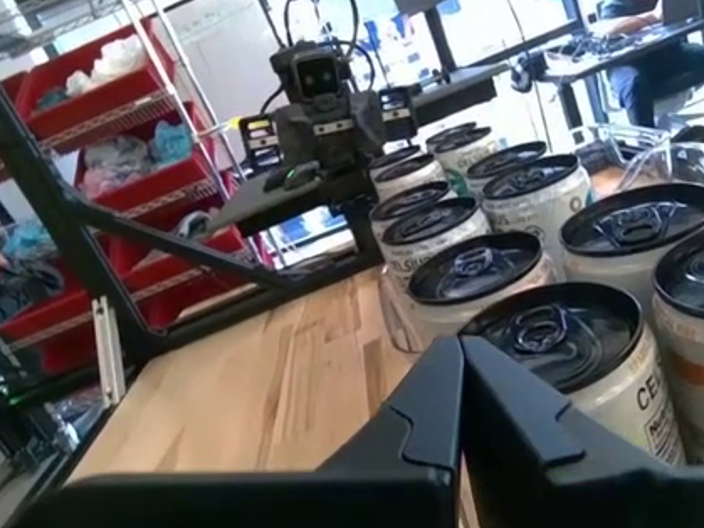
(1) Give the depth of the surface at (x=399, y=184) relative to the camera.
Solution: 43.1 cm
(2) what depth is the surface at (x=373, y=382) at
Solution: 48.9 cm
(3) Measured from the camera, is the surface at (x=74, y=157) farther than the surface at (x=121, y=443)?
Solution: Yep
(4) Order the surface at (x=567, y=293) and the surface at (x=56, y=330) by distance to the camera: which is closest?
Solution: The surface at (x=567, y=293)
